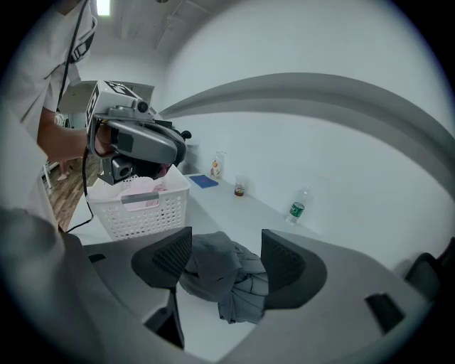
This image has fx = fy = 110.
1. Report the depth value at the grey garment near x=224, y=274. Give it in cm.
17.5 cm
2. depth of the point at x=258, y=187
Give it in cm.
71.8 cm
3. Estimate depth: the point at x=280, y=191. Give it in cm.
60.7 cm
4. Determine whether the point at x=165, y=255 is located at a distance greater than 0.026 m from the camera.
yep
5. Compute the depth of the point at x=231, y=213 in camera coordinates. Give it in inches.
21.8 in
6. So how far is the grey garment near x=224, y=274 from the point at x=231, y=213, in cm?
38.1 cm
